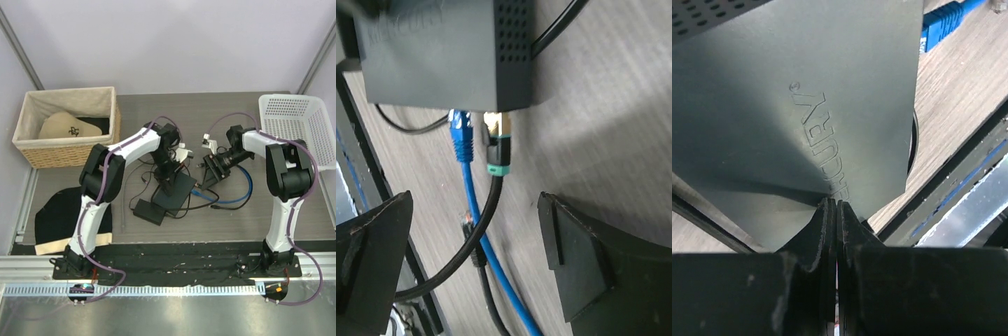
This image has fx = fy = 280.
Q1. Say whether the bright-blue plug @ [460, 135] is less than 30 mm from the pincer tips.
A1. No.

